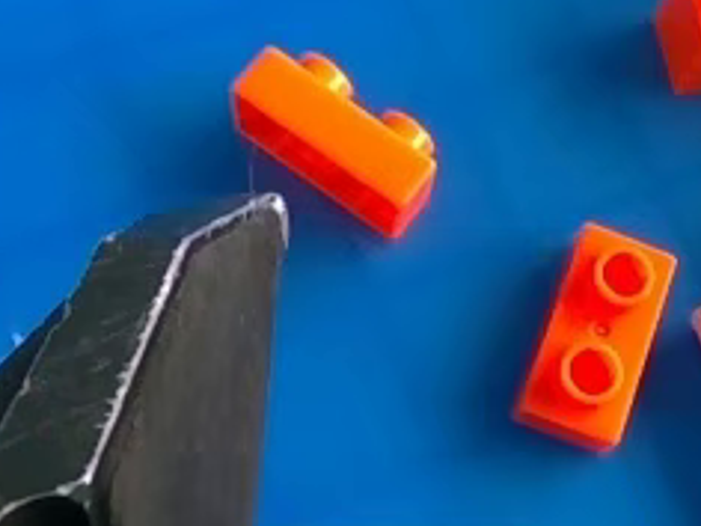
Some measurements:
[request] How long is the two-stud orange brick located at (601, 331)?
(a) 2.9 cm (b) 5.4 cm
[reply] a
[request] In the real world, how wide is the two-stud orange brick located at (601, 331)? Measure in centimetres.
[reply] 1.5 cm.
